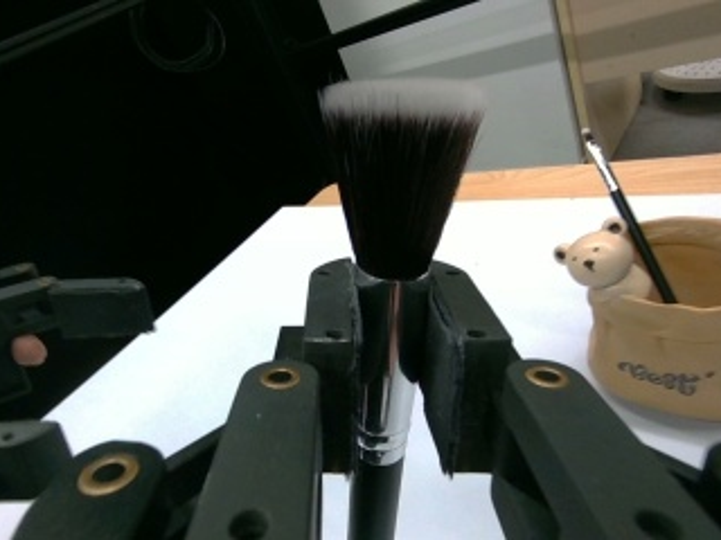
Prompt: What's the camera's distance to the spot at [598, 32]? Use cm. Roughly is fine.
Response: Its depth is about 130 cm.

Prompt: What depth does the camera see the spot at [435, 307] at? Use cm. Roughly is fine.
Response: I'd estimate 9 cm.

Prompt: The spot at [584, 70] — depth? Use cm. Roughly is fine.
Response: Estimated at 138 cm.

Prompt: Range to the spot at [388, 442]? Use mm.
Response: Depth: 93 mm.

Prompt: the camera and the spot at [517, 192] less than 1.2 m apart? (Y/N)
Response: Y

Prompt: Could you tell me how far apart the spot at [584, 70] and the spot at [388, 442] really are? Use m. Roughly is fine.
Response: It comes to 1.54 m.

